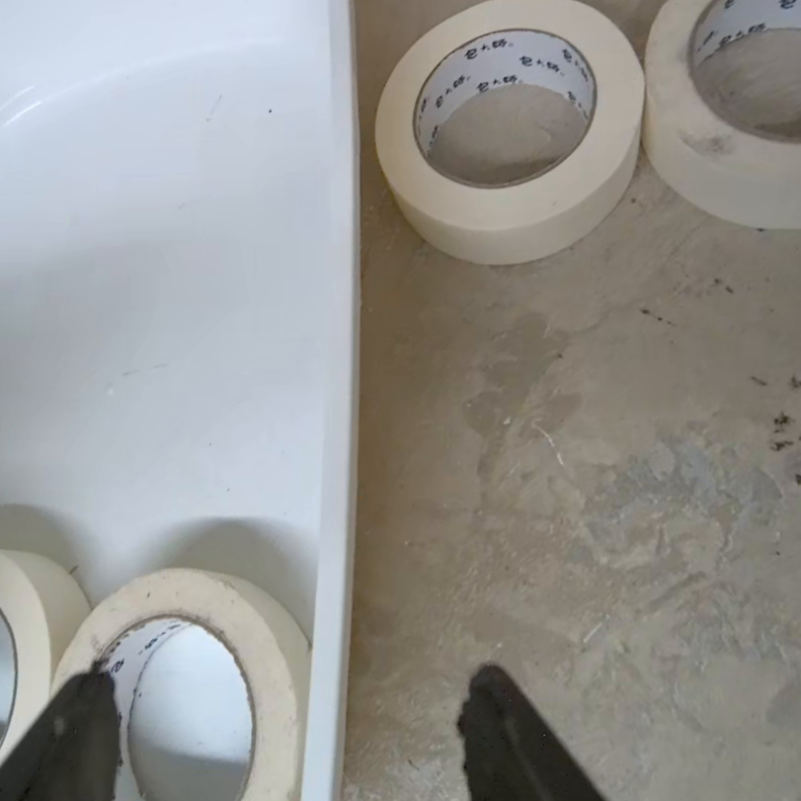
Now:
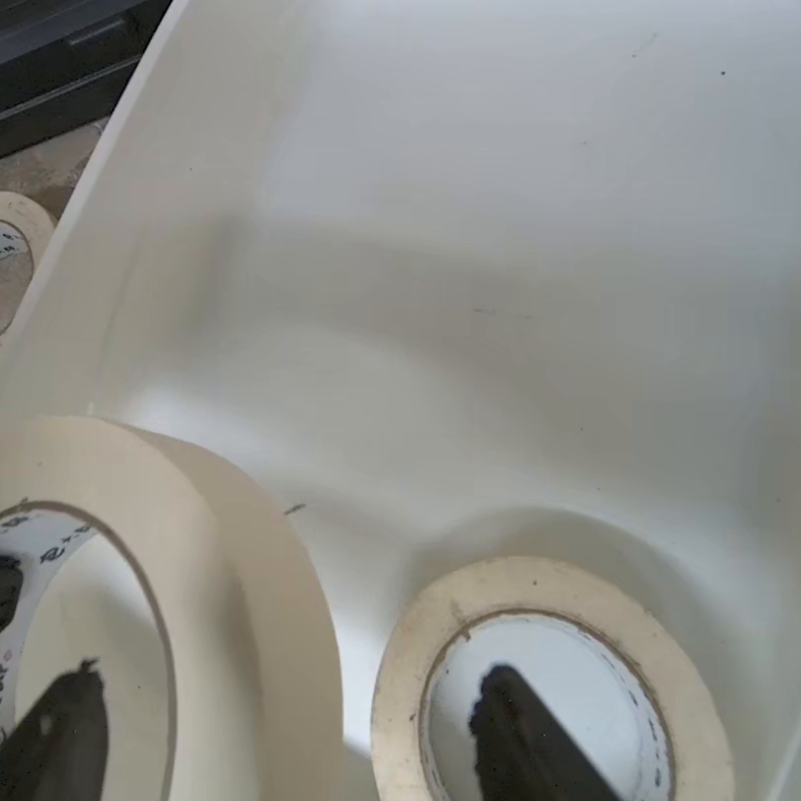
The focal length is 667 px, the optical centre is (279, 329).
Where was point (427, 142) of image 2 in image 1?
[72, 246]
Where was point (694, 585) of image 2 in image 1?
[302, 543]
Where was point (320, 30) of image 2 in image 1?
out of view
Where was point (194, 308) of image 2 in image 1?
out of view
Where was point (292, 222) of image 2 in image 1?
out of view
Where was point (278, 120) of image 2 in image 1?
out of view
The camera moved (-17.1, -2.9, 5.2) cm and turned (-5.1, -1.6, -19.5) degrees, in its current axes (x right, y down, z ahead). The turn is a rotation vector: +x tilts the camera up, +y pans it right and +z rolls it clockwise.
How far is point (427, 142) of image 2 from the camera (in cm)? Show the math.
Same point in image 1: (72, 246)
Lens distortion: small, but non-square pixels can throw off triangulation
Depth ≈ 36.7 cm
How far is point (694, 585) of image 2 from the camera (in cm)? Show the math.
Same point in image 1: (302, 543)
Lens distortion: small, but non-square pixels can throw off triangulation
Depth ≈ 26.2 cm
